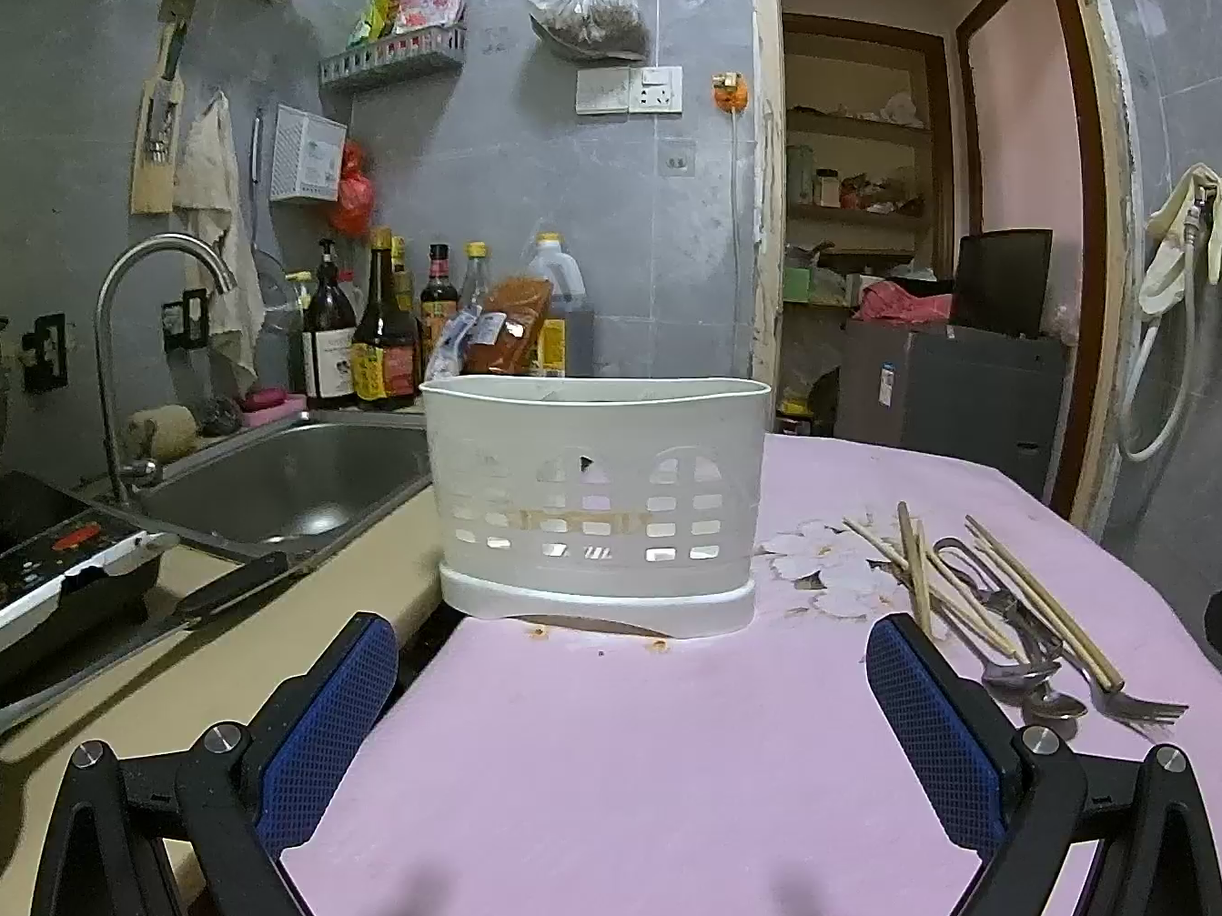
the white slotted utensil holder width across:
174 mm
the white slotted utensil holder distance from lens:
269 mm
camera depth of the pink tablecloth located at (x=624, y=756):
201 mm
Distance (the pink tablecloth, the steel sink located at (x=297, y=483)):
664 mm
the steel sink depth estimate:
678 mm
